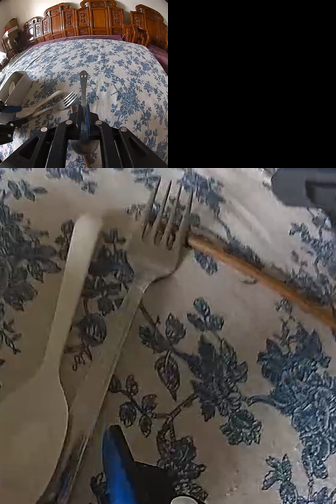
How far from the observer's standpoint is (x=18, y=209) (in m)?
0.19

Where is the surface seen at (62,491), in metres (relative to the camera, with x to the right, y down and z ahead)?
(-0.037, 0.059, 0.126)

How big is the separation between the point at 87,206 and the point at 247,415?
0.457 feet

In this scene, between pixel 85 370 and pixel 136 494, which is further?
pixel 85 370

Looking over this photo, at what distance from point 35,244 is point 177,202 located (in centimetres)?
8.9

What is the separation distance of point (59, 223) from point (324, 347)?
6.22 inches

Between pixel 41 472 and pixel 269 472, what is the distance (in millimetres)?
95

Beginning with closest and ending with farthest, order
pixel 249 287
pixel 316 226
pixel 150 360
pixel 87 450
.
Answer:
pixel 87 450, pixel 150 360, pixel 249 287, pixel 316 226

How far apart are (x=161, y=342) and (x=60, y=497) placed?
79 millimetres

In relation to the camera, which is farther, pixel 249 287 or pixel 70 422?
pixel 249 287

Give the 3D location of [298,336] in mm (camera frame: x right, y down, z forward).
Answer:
(69, 0, 184)

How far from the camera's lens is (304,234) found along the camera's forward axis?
8.85 inches

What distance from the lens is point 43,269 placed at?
6.75 inches

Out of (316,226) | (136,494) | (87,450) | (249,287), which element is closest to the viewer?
(136,494)

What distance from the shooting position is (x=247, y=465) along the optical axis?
0.15 meters

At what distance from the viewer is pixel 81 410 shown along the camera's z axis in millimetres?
143

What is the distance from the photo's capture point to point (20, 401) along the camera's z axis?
13.7cm

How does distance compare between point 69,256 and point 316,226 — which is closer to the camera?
point 69,256

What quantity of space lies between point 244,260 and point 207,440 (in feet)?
0.33

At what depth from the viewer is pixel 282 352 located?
177mm

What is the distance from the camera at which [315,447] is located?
0.16 meters

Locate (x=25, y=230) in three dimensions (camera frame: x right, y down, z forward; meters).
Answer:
(-0.075, -0.058, 0.182)

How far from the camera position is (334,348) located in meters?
0.19
